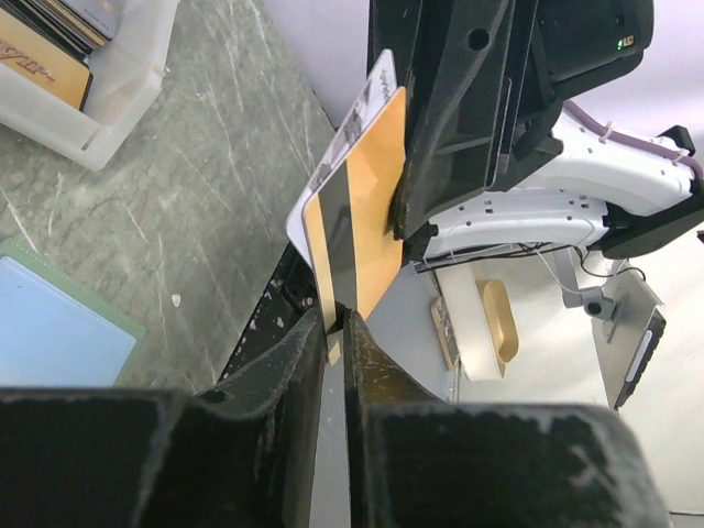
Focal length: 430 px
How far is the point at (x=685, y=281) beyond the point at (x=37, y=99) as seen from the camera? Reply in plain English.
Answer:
Depth difference is 63.3 cm.
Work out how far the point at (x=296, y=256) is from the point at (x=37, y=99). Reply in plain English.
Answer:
Close to 29.3 cm.
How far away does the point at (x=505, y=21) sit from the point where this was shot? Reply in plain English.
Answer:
Close to 17.0 cm.
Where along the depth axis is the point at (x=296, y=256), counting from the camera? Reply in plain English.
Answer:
49.9 cm, roughly.
